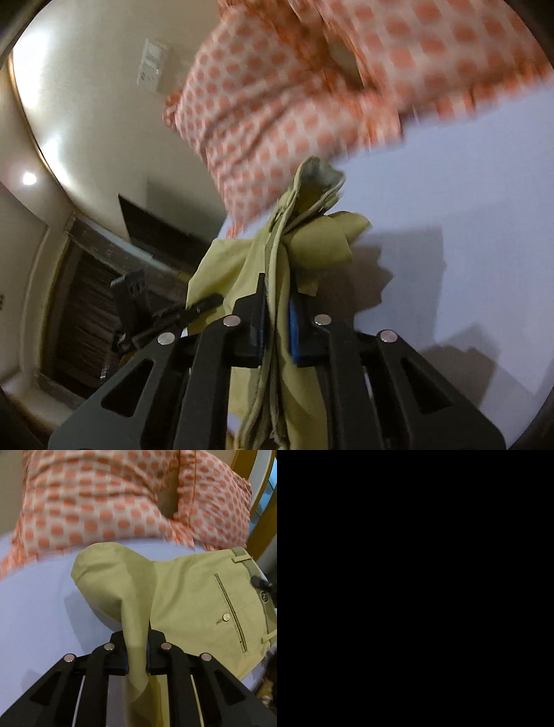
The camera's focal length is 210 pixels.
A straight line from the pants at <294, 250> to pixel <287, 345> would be 5.0 cm long.
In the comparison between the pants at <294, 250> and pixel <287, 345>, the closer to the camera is pixel <287, 345>.
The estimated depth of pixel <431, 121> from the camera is 18.4 cm.
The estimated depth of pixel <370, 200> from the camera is 22.5 cm.
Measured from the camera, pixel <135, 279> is 24.7 cm away.
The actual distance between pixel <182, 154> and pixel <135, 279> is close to 60.5 cm.
